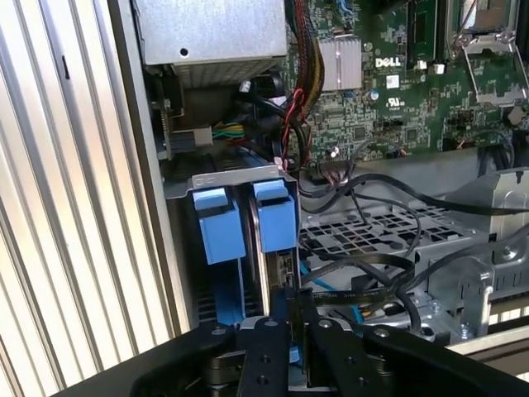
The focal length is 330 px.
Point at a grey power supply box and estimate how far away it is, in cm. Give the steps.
Pixel: (211, 34)
Edges: (143, 44), (287, 44)
Size in the image = 287 − 143 = 144 px
True size ≈ 6.1 cm
Depth = focal length × true size ÷ size in the image = 330 × 6.1 ÷ 144 = 14.0 cm
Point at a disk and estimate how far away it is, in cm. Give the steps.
Pixel: (278, 220)
Edges: (272, 180), (283, 249)
Size in the image = √((283 − 272)² + (249 − 180)²) = 70 px
True size ≈ 3.9 cm
Depth = focal length × true size ÷ size in the image = 330 × 3.9 ÷ 70 = 18.4 cm
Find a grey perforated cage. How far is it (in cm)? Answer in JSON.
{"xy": [364, 236], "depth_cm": 30.1}
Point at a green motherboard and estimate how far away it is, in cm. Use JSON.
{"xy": [397, 92], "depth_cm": 31.5}
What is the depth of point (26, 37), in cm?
26.2
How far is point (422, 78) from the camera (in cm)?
31.2
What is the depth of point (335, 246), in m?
0.290
